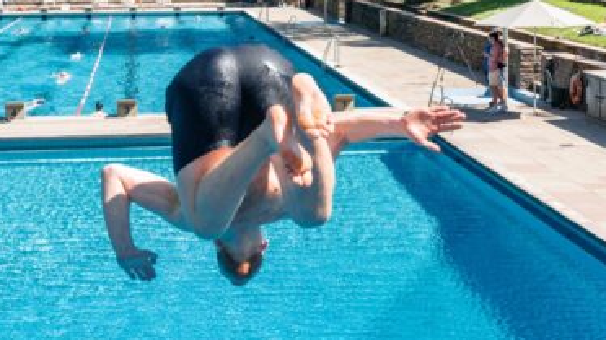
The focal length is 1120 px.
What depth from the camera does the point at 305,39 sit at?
37.0 m

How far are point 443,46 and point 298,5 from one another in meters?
22.1

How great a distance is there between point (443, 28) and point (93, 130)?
43.8ft

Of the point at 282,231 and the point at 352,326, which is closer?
the point at 352,326

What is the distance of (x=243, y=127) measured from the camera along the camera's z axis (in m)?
4.52

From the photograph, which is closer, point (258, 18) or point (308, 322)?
point (308, 322)

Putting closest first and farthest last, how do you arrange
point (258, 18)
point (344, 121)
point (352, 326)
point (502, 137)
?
point (344, 121) < point (352, 326) < point (502, 137) < point (258, 18)

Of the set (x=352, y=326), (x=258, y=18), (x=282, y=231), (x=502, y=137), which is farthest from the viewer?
(x=258, y=18)

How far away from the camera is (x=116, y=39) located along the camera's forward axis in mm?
40887

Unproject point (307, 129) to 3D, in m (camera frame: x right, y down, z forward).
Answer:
(0.01, -0.13, 3.69)

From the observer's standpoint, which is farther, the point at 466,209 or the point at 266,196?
the point at 466,209

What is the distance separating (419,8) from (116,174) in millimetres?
34177

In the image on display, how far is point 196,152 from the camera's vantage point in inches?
177

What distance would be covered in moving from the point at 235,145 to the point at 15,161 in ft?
52.7

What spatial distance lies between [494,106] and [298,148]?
1845 centimetres

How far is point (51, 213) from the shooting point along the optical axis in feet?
54.6

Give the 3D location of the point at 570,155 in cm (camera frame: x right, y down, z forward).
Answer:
(430, -24, 1802)

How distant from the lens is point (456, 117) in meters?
4.23

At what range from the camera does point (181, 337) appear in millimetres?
11899

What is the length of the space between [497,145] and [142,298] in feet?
26.0

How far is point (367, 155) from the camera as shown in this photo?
67.1 feet

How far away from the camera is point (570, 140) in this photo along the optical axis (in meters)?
19.2

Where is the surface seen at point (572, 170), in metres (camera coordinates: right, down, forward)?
(4.08, 0.00, 16.97)
